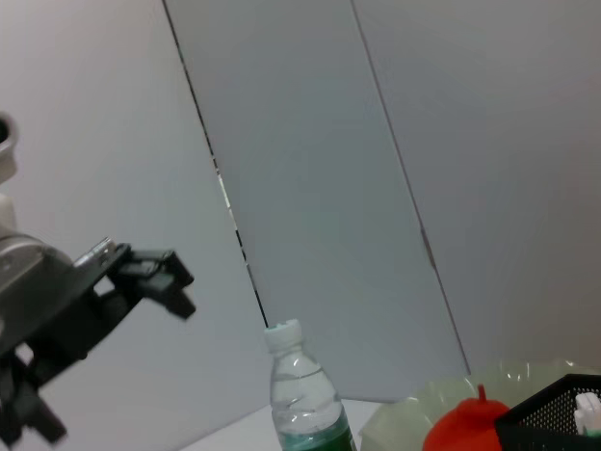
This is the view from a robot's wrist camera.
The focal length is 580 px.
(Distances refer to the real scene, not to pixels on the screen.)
Measured point to point, point (95, 243) and point (167, 173) are 0.16 m apart.
Point (536, 112) sits 0.51 m from the camera.
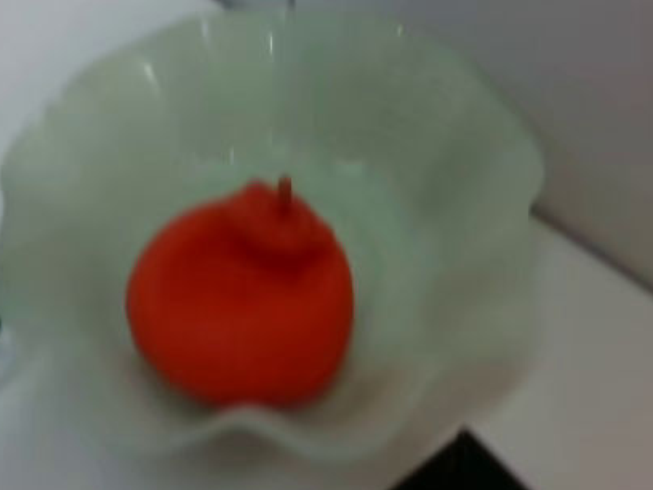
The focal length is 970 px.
Measured point to point, point (468, 85) and point (322, 61) are 0.07 m apart.
Point (554, 338) sits 0.40 m from the camera.
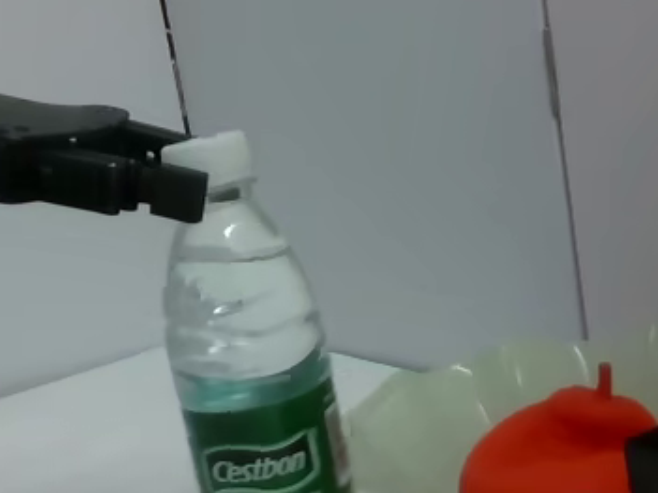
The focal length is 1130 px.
Measured point to point, point (195, 435) and point (173, 293) are 0.06 m apart.
Point (195, 435) sits 0.46 m from the camera.
